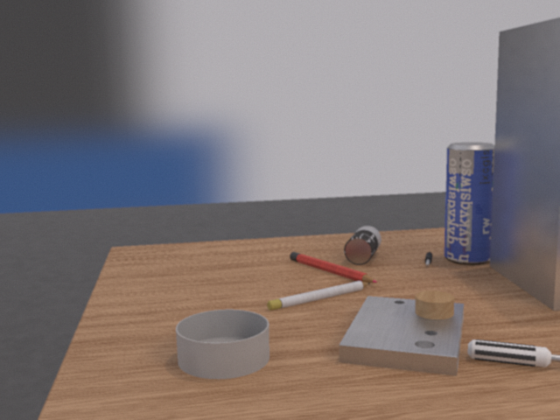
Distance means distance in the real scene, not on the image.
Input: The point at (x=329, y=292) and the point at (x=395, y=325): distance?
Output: approx. 4.6 inches
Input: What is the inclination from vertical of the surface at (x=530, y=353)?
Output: approx. 35°
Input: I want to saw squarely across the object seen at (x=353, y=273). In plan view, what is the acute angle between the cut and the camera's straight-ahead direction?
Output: approx. 53°
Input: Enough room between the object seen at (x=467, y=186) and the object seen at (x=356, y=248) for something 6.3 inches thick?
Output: no
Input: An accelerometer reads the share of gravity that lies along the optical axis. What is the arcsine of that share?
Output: approx. 11°
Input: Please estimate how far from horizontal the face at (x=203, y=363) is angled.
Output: approx. 89°
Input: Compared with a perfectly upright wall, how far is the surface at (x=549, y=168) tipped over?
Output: approx. 0°
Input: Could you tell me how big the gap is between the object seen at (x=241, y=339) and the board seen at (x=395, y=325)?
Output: approx. 2.0 inches
